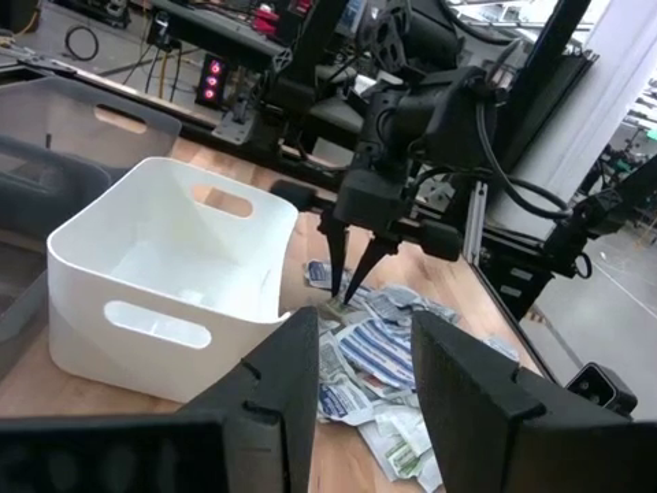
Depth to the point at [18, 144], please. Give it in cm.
33.8 cm
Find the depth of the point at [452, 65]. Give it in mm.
387 mm
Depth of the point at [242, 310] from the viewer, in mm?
383 mm
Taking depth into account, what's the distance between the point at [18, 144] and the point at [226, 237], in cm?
18.1 cm
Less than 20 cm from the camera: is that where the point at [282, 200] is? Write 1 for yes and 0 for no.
0
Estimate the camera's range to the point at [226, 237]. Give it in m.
0.431 m
